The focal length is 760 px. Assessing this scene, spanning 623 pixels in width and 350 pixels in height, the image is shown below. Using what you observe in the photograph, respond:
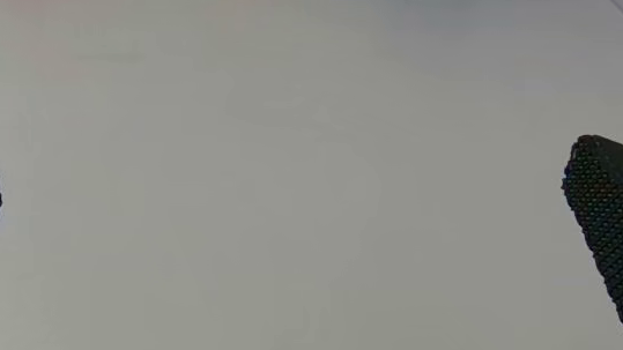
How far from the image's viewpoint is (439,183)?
1.163ft

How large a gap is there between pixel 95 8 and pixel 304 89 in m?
0.173

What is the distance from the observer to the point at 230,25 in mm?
480

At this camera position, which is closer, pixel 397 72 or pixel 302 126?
pixel 302 126

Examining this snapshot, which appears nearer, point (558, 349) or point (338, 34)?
point (558, 349)

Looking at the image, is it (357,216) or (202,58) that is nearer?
(357,216)

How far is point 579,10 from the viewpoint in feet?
1.664

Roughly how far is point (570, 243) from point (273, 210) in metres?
0.125

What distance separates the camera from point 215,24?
18.89 inches

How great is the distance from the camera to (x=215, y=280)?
298mm

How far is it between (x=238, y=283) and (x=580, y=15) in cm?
31.8

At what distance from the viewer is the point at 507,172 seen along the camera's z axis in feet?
1.192

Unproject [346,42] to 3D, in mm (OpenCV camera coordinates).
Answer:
(19, -80, 466)

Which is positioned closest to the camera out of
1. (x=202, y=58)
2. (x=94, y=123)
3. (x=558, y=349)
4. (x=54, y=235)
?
(x=558, y=349)

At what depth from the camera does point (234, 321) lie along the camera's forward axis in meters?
0.281

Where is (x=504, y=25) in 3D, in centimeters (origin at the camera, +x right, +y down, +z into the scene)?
(11.8, -9.2, 48.7)

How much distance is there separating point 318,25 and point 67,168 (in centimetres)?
19.8

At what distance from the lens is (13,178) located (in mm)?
346

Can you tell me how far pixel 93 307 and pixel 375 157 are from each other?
156 millimetres

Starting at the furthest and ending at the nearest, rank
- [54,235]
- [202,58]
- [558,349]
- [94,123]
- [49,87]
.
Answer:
[202,58], [49,87], [94,123], [54,235], [558,349]

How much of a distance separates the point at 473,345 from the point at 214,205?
127 millimetres

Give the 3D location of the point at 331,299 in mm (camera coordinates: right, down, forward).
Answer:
(7, 48, 292)

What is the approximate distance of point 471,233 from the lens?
1.072 feet
